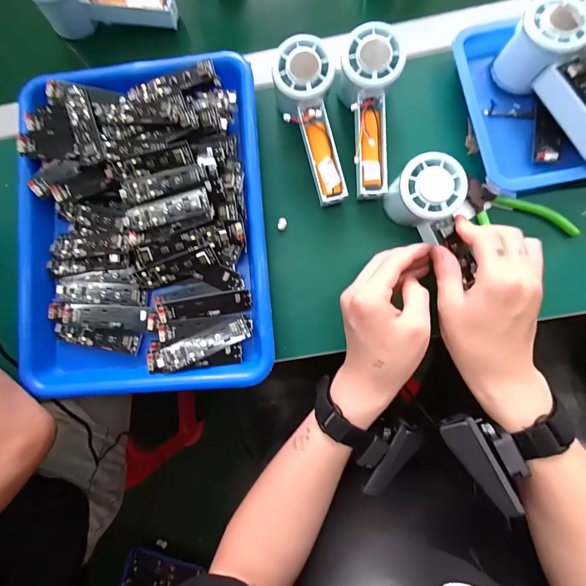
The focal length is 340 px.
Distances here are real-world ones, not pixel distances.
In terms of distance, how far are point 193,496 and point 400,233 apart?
1.169m

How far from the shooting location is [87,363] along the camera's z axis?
34.3cm

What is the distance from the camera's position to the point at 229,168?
33.0 centimetres

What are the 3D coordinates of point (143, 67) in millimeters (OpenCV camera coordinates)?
(-158, -238, 330)

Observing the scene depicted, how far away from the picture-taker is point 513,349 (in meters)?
0.277

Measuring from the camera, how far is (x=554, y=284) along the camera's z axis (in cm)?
36.4

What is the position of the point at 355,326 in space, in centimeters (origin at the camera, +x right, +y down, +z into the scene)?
(5.2, 2.8, 29.2)

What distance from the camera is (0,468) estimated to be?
26.5cm

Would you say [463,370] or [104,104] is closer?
[463,370]

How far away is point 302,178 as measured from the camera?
0.359 meters

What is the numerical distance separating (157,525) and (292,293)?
3.504 ft

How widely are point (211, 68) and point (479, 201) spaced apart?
0.303 meters

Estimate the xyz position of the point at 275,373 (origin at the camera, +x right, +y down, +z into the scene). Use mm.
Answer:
(-23, 100, 430)

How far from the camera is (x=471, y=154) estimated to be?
35.2 centimetres

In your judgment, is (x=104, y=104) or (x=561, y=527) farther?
(x=104, y=104)

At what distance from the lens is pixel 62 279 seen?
1.116 feet

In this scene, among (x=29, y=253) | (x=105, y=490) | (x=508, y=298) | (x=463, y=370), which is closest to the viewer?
(x=508, y=298)

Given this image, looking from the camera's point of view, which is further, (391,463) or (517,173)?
(517,173)

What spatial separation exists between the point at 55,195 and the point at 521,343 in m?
0.443

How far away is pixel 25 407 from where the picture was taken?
0.293 metres

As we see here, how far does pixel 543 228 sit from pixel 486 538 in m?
0.301

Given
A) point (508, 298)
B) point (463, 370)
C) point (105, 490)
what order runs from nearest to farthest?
1. point (508, 298)
2. point (463, 370)
3. point (105, 490)

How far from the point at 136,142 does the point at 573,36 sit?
408 millimetres
